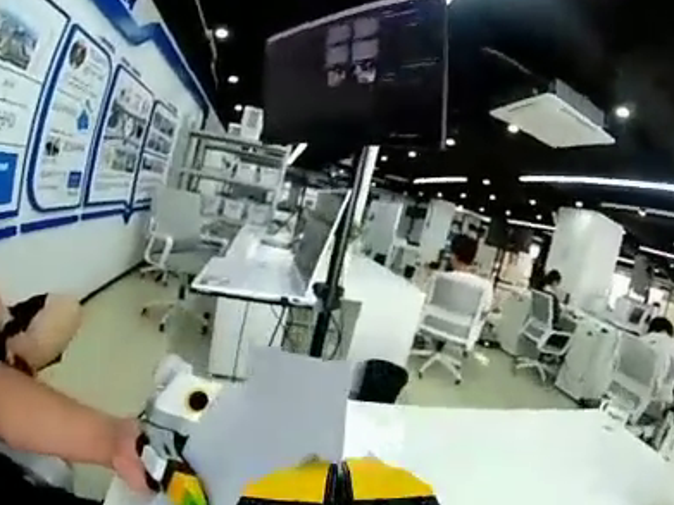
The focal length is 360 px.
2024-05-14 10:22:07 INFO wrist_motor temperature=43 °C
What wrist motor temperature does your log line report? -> The log line reports a wrist motor temperature of 43 °C.
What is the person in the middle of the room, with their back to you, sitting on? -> They are sitting on an office chair with a pale grey back.
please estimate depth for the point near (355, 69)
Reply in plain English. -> It's about 0.75 m away.
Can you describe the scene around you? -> I'm in a large open-plan office with a dark ceiling, bright strip lights and rows of white desks where several people are seated. A white wall on the left carries blue-framed posters, and a person's arm reaches in from the left near a white table. Yellow gripper fingers show at the bottom of my view.
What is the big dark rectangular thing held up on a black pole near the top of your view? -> It is a screen mounted on a stand.
